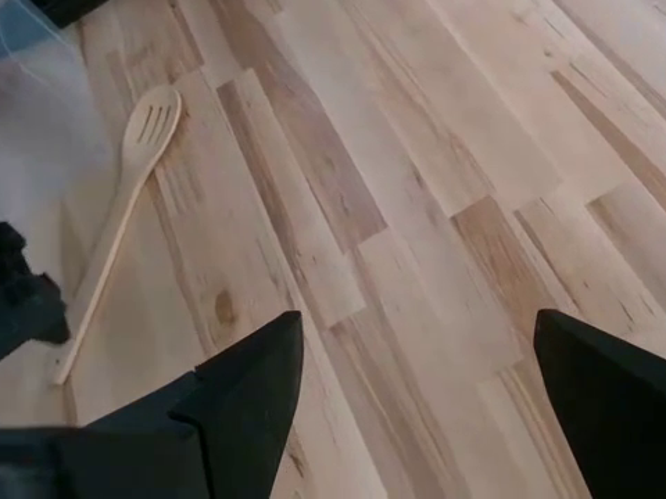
Question: Of the spot at 519,448 and the spot at 386,115, is the latter farther from the camera? Yes or no?
Answer: Yes.

Question: How far back from the lens is the spot at 636,334?
Answer: Roughly 27.5 cm.

Question: Quick one: depth of the spot at 564,209?
Answer: Roughly 31.7 cm.

Question: What's the camera depth reading for the spot at 618,309?
Answer: Roughly 28.4 cm.

Question: quick q: the spot at 552,442 under 40 cm from the cam? Yes or no?
Answer: Yes.

Question: What's the distance between the spot at 22,319 and the spot at 618,309?
Answer: Roughly 38.8 cm.

Question: Need depth of the spot at 22,319 from the camera.
Answer: Roughly 30.4 cm.

